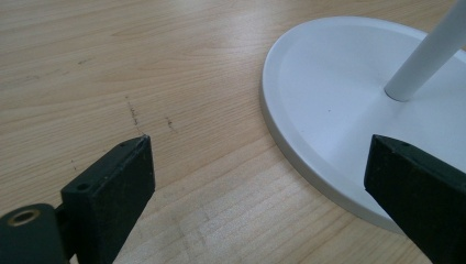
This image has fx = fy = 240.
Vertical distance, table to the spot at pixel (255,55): 0 mm
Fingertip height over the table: 41 mm
